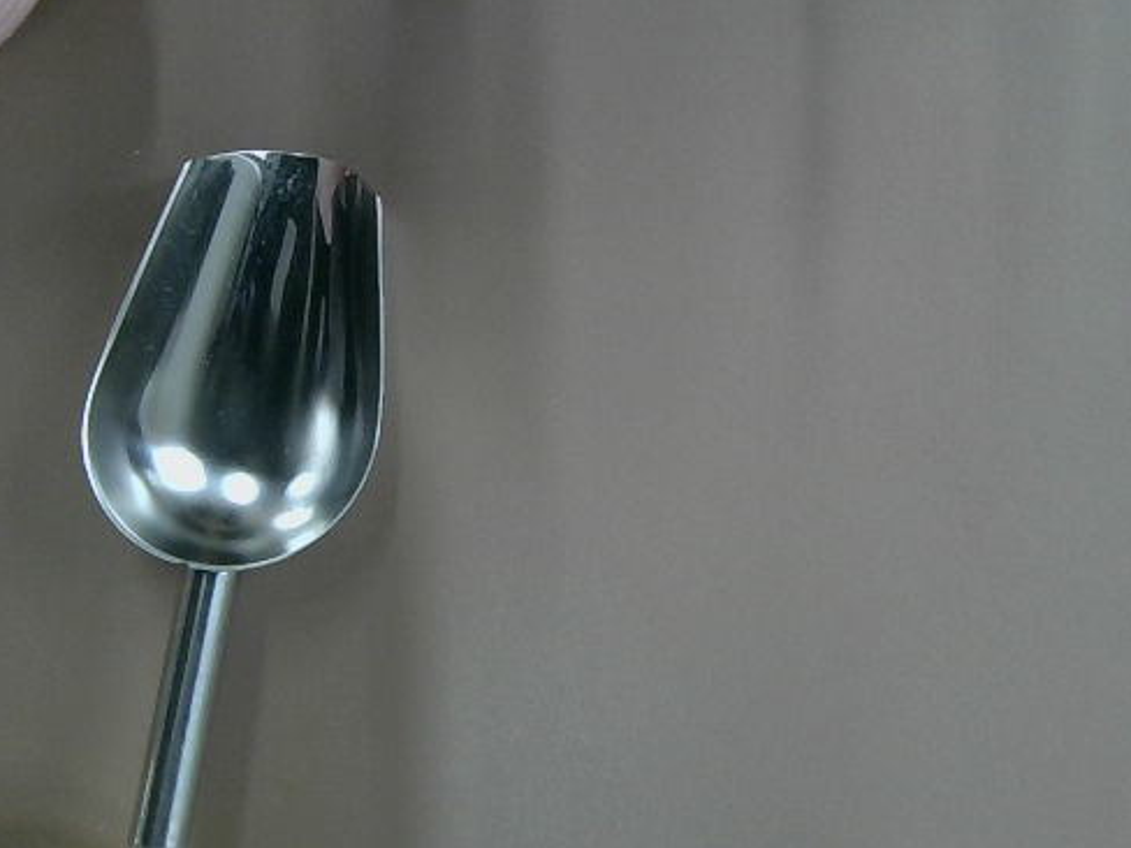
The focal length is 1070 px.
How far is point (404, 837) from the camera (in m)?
0.40
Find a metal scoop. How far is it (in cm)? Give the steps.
Pixel: (237, 392)
Endpoints: (81, 442), (314, 540)
Size in the image = √((314 - 81)² + (540 - 442)²) = 253 px
Physical size ≈ 8.3 cm
Depth = focal length × physical size / size in the image = 1070 × 8.3 / 253 = 35.1 cm
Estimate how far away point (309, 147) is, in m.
0.39
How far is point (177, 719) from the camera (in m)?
0.35
